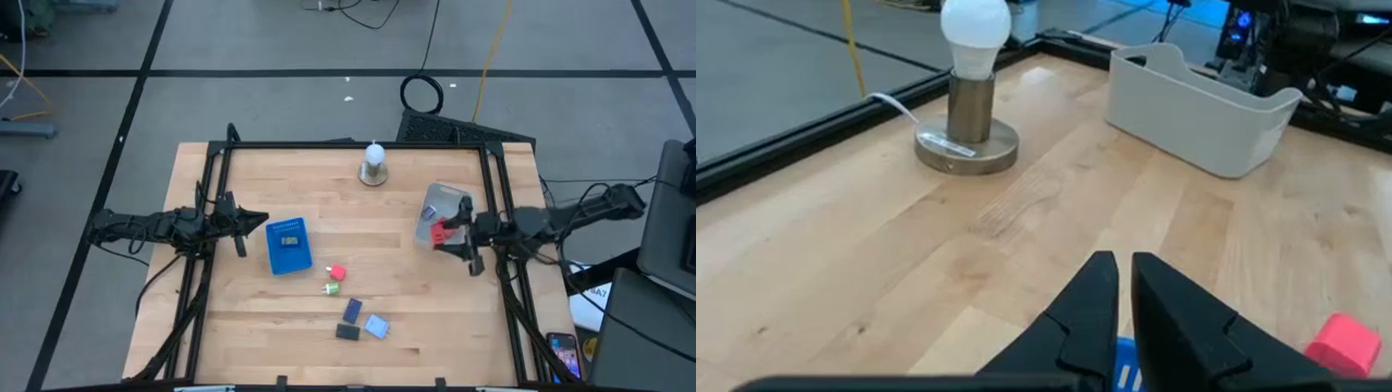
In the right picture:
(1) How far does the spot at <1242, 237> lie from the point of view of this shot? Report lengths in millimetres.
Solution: Approximately 426mm.
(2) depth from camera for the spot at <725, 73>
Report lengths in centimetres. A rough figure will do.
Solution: The spot at <725, 73> sits about 256cm away.
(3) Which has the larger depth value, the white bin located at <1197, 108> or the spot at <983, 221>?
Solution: The white bin located at <1197, 108>, it's more distant.
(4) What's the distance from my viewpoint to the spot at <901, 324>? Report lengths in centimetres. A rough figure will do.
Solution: That's 30cm.
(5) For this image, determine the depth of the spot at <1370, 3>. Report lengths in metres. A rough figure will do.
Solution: 0.96m or so.
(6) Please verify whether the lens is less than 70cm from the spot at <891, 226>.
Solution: yep
